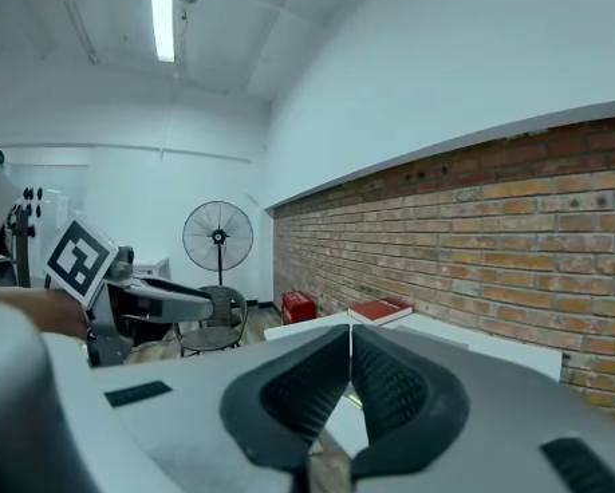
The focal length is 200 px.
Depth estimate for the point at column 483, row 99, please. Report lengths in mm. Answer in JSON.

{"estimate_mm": 346}

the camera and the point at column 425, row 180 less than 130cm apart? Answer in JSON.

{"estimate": true}

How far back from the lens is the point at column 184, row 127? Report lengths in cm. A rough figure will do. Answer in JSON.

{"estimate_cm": 234}

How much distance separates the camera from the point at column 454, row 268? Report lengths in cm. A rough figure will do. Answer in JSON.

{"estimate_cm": 62}

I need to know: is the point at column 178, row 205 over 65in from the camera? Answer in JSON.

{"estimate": true}

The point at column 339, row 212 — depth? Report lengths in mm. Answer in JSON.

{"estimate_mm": 1318}

